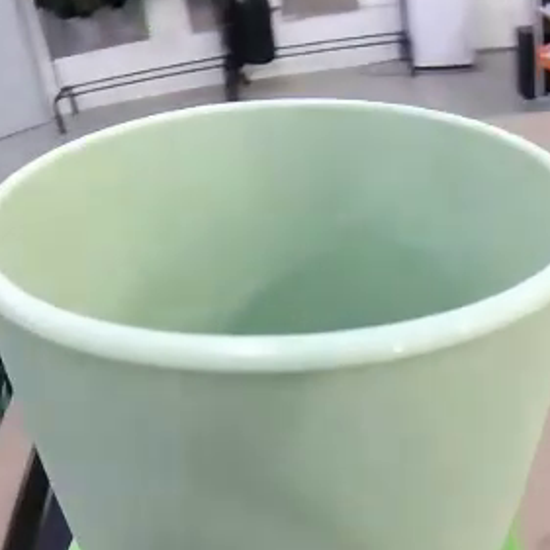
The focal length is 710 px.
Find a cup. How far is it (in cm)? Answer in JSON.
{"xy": [286, 427], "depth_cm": 6.4}
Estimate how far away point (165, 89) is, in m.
3.968
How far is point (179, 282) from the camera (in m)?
0.123
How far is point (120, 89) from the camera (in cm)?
394.7
